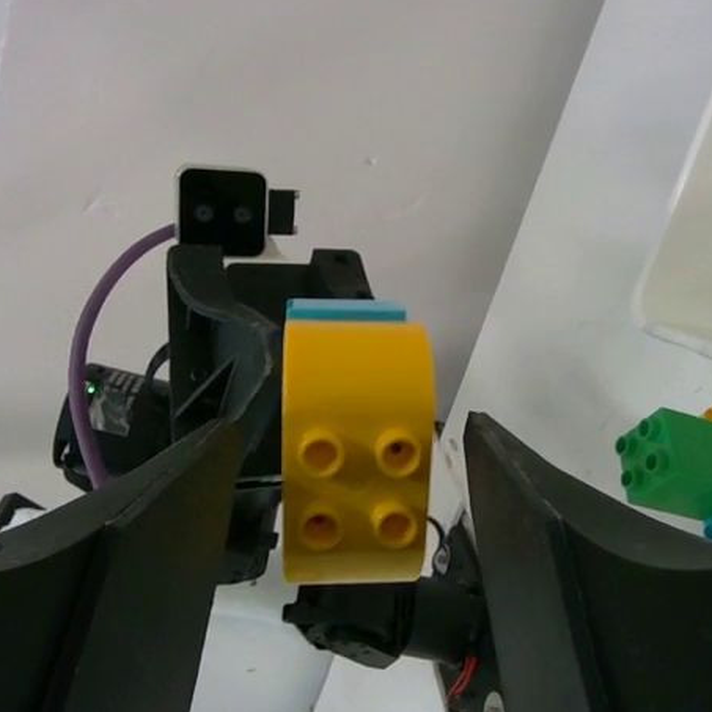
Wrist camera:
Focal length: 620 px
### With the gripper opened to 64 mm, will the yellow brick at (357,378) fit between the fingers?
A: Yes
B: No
A

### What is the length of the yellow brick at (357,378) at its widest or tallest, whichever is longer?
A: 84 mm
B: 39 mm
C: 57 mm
C

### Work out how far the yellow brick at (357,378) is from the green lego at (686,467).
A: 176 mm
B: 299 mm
A

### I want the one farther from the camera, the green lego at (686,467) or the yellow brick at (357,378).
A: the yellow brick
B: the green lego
B

